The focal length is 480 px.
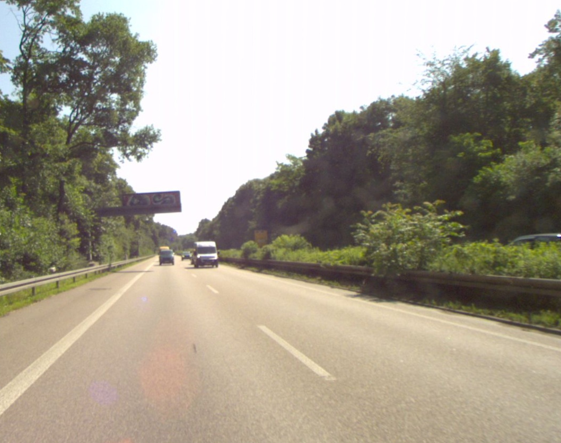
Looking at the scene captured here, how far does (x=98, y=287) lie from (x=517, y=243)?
2863 cm

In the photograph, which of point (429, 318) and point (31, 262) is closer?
point (429, 318)

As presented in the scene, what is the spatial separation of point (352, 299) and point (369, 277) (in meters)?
1.55

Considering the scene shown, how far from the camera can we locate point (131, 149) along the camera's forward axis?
39.5 metres

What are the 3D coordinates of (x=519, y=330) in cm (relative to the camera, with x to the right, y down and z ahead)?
(419, 207, 1015)

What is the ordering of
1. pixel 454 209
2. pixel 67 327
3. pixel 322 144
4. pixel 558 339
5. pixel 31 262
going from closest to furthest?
pixel 558 339
pixel 67 327
pixel 31 262
pixel 454 209
pixel 322 144

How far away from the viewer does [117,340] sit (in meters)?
8.56

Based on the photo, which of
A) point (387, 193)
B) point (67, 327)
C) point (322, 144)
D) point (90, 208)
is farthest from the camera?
point (322, 144)

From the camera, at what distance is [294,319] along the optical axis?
38.6ft

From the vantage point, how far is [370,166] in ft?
233

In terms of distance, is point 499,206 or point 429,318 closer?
point 429,318

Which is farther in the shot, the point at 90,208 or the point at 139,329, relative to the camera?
the point at 90,208

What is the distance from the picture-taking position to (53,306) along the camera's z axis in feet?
46.6

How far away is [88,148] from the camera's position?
35130mm

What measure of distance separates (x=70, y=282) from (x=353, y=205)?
4880cm

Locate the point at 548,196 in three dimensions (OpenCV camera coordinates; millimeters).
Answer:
(14920, -1261, 33360)

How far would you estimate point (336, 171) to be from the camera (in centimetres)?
7288

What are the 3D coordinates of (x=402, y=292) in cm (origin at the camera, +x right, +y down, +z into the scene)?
(348, 225, 1616)

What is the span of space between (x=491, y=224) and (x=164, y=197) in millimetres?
25755

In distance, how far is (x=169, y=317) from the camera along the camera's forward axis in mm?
11978

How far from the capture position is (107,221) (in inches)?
1860

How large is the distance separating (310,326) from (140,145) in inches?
1205

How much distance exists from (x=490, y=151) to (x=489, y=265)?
1390 inches
